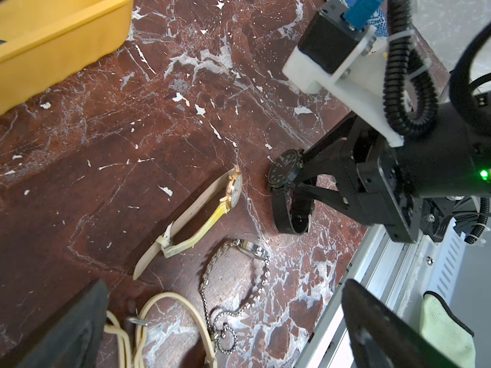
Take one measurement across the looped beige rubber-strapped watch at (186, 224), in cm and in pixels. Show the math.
Real size ≈ 2.4 cm
Edges: (179, 216), (200, 238)
Size in the image = √((200 - 179)² + (238 - 216)²) = 30 px
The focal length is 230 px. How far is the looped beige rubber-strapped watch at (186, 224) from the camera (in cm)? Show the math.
Depth = focal length × real size / size in the image = 230 × 2.4 / 30 = 18.4 cm
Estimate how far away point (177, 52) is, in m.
0.244
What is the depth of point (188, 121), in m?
0.227
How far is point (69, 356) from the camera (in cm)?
7.6
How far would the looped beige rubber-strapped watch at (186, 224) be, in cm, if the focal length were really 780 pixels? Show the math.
Depth = focal length × real size / size in the image = 780 × 2.4 / 30 = 62.4 cm
